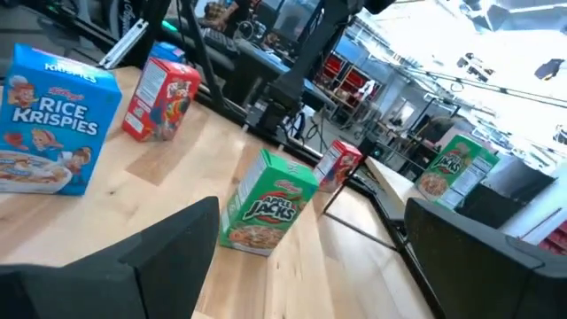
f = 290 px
### What would a ruler say the red box at (170, 80) is, lengthwise? (Unit: cm) Number only.
12.5

### I'm about to grab the green cereal box at (275, 191). How wide is it? (Unit: cm) Number only.
7.9

### Camera distance of the green cereal box at (275, 191)? (Unit: cm) Number only.
32.1

### Estimate the physical length of the green cereal box at (275, 191) from the picture. (Unit: cm) Number only.
12.5

